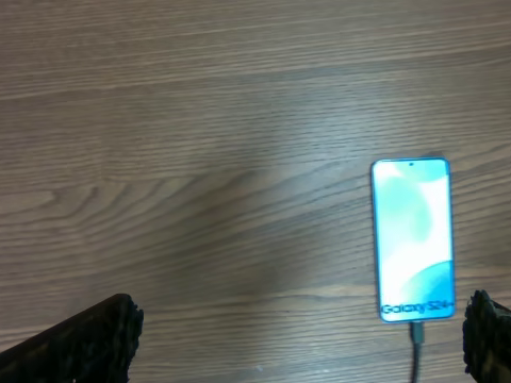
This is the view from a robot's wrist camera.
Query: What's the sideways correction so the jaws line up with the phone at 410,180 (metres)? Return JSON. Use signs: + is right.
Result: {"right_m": 0.100}
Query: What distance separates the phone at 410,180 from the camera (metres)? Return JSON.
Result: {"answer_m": 0.333}
